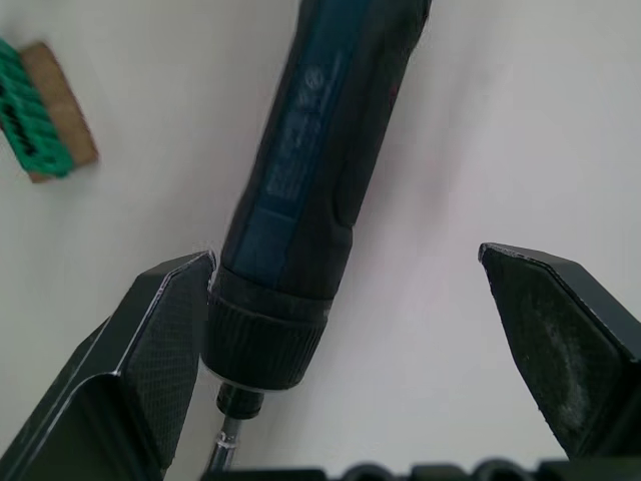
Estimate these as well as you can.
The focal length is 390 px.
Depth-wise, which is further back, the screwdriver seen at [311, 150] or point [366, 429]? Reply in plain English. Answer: Point [366, 429] is deeper.
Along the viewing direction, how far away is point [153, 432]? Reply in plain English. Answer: Approximately 65 mm.
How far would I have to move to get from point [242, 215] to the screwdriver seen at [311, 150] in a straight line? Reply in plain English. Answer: About 27 mm.
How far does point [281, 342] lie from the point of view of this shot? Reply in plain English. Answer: Somewhere near 112 mm.
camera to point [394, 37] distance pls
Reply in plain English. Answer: Somewhere near 108 mm.
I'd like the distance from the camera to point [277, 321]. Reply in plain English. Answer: 110 mm.
